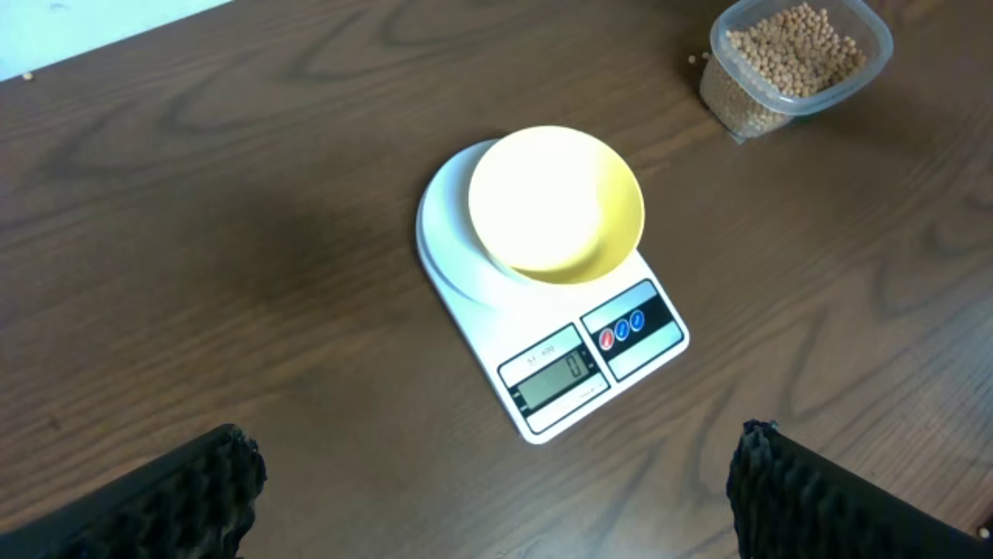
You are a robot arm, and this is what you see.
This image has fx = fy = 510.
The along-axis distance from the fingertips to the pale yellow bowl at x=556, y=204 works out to 30.1 cm.
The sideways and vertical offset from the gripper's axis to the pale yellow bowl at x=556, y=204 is 4.3 cm to the right and 4.5 cm down.
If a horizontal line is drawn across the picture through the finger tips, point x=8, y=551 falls below it.
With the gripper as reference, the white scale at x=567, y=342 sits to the right.
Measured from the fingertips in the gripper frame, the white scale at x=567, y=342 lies 5.0 cm to the right, 13.2 cm down and 24.1 cm forward.
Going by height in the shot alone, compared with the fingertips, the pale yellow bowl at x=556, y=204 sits higher.
